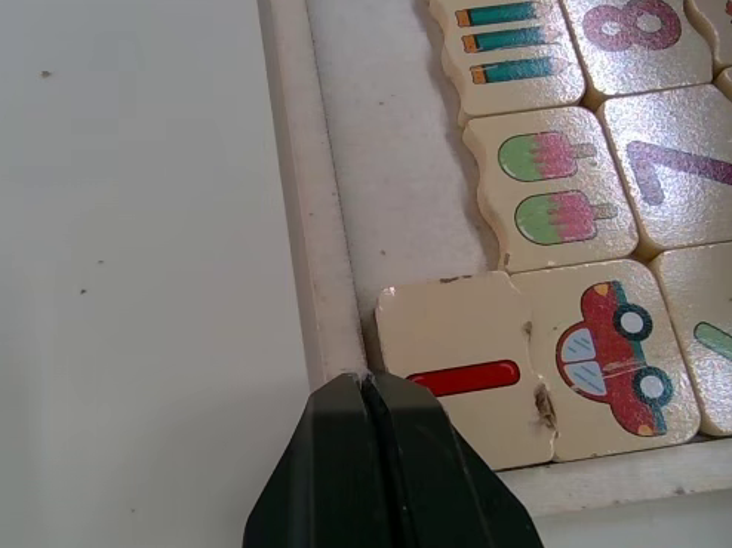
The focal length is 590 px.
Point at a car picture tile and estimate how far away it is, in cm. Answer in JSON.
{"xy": [606, 353], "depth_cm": 10.5}
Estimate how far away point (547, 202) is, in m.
0.115
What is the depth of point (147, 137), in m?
0.128
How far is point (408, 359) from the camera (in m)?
0.106
